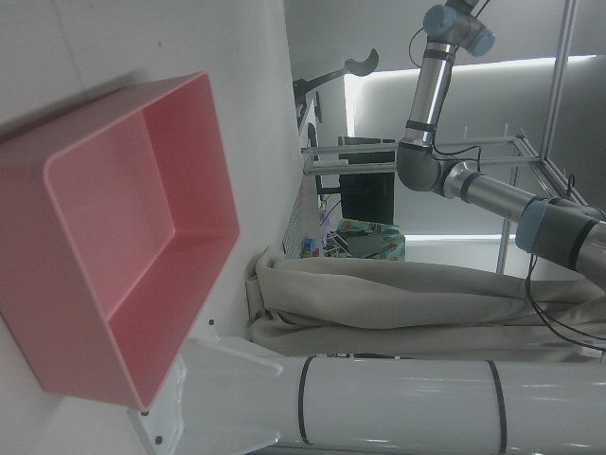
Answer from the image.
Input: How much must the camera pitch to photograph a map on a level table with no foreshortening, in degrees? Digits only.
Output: 80
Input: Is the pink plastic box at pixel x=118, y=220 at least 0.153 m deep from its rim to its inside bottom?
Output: no
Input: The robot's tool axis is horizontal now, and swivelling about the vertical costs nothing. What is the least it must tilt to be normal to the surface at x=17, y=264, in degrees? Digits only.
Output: 5
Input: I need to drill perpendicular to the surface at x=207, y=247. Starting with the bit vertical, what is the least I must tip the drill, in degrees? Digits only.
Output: 88
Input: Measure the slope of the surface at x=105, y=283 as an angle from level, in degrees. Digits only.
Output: 1
